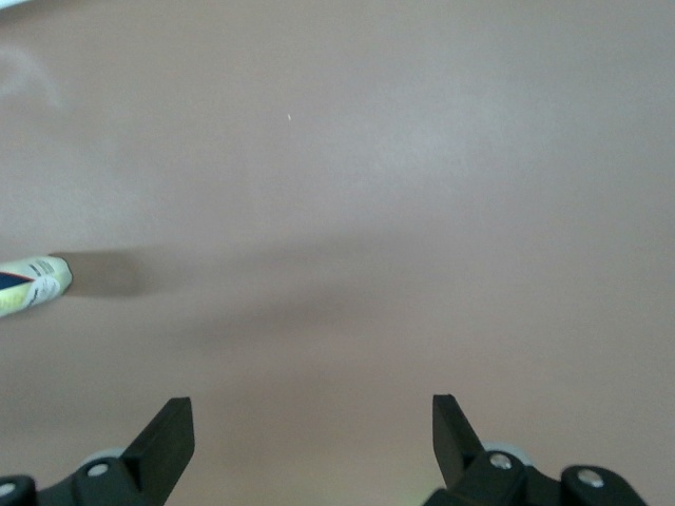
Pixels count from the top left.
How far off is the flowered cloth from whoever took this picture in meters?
can't see any flowered cloth
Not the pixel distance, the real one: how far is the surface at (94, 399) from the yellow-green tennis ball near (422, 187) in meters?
yellow-green tennis ball not found
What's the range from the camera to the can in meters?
0.591
